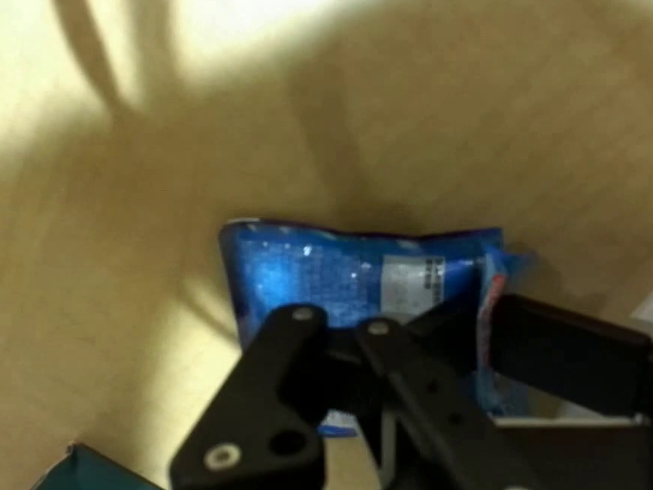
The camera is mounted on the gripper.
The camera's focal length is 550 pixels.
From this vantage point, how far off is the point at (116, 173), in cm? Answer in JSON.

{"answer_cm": 18}

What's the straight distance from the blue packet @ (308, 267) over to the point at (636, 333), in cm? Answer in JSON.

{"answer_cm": 8}

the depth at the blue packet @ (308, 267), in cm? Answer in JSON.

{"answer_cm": 15}

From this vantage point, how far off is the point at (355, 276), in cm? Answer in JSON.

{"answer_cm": 15}

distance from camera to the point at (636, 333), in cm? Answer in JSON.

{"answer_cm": 12}

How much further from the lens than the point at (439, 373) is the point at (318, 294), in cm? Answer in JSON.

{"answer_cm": 5}

